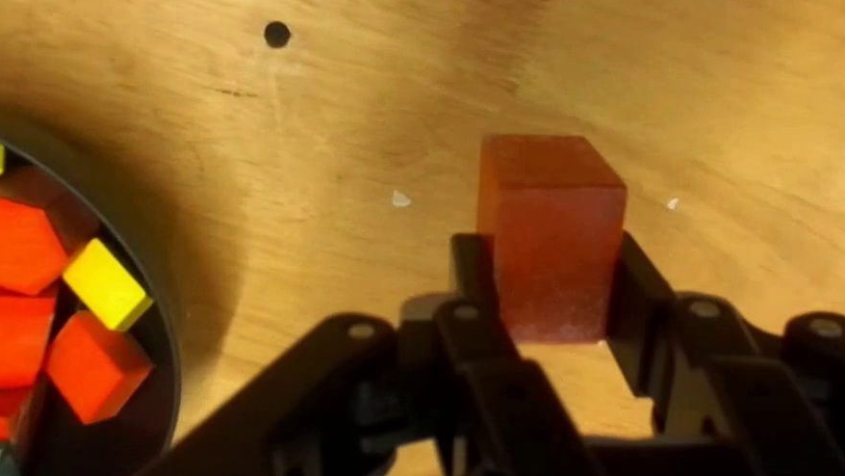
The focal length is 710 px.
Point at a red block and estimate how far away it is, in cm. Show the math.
Position in the image: (557, 263)
Endpoints: (491, 237), (622, 242)
Apparent span = √((622 − 491)² + (242 − 237)²) = 131 px
True span ≈ 2.8 cm
Distance from the camera = focal length × true span ÷ apparent span = 710 × 2.8 ÷ 131 = 15.2 cm
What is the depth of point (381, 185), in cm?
27.3
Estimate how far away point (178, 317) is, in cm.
25.1
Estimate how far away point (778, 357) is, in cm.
12.2
